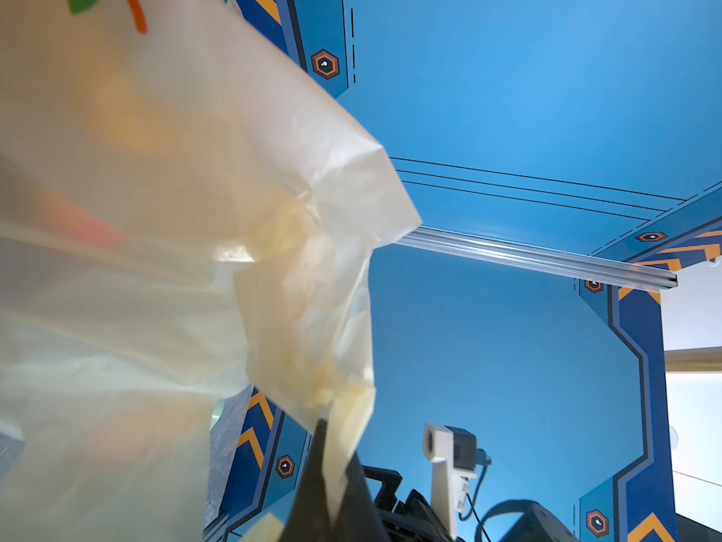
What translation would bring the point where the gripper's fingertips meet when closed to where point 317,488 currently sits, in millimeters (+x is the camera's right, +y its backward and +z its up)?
(0, 26, 4)

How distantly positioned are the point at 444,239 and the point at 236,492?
0.783 m

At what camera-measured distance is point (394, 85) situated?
46.8 cm

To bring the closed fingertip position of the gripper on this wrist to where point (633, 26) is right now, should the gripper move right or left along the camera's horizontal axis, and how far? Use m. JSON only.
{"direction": "right", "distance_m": 0.302}

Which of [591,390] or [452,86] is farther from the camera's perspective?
[591,390]

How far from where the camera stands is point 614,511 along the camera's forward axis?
70.1 cm

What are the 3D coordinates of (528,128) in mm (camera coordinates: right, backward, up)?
(260, -500, 210)

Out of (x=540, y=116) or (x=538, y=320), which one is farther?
(x=538, y=320)

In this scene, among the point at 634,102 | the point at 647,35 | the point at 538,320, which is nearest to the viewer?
the point at 647,35

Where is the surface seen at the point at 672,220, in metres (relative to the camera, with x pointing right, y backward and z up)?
(0.590, -0.638, 0.091)

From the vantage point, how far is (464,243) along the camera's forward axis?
2.786 feet

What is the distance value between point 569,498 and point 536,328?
1.115ft

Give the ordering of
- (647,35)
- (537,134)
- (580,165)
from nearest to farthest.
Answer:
(647,35) → (537,134) → (580,165)

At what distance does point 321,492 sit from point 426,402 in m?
0.755

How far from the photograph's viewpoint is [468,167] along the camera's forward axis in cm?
60.8

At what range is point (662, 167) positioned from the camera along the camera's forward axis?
52.7 centimetres

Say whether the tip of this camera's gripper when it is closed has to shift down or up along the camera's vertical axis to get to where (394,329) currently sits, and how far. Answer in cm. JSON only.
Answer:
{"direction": "down", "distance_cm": 9.3}

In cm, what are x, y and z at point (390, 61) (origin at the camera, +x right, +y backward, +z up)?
(4.0, -43.3, 27.9)

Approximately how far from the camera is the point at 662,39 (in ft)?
1.187

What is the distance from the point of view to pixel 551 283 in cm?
84.7

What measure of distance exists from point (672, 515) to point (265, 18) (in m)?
1.150

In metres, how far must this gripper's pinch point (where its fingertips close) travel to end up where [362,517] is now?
0.034

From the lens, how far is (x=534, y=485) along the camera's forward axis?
2.339 feet

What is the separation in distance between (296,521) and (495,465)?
2.679 ft

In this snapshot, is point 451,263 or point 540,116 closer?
point 540,116

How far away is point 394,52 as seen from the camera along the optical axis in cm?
42.1

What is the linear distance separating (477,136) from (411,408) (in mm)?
577
